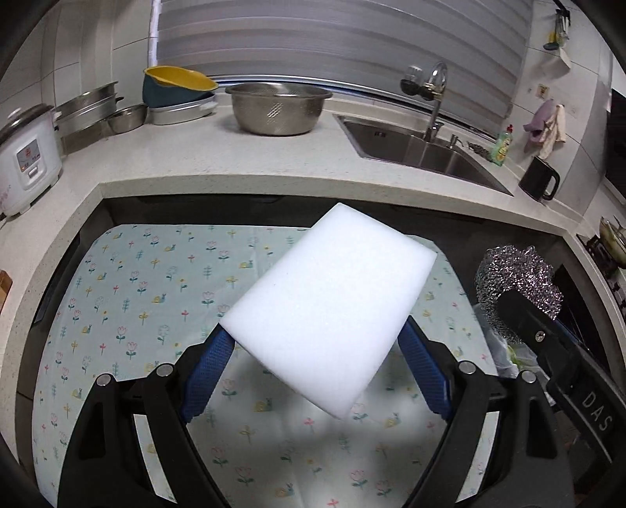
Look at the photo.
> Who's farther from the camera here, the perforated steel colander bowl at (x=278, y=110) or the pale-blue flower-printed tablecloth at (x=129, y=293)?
perforated steel colander bowl
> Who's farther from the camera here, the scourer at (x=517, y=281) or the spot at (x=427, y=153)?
spot at (x=427, y=153)
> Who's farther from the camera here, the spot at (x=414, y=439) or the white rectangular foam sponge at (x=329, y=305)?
spot at (x=414, y=439)
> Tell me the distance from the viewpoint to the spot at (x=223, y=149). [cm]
44.3
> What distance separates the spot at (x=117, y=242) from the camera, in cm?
32.6
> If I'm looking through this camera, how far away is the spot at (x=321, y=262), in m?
0.116
